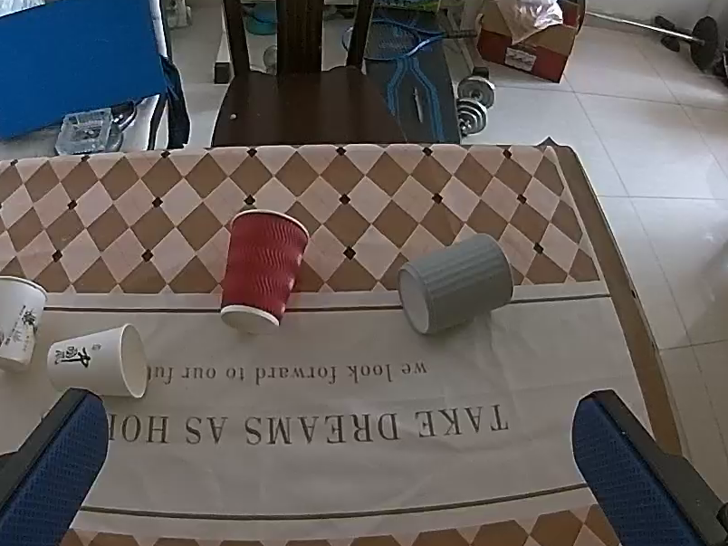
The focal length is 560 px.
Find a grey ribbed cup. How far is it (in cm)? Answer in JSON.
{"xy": [457, 282], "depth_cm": 56.2}
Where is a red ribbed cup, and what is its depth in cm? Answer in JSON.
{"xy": [265, 242], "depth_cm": 58.1}
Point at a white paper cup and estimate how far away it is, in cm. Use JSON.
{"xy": [14, 299], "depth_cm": 53.3}
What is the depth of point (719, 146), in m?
2.046
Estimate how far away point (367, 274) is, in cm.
65.6
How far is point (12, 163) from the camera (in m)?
0.741
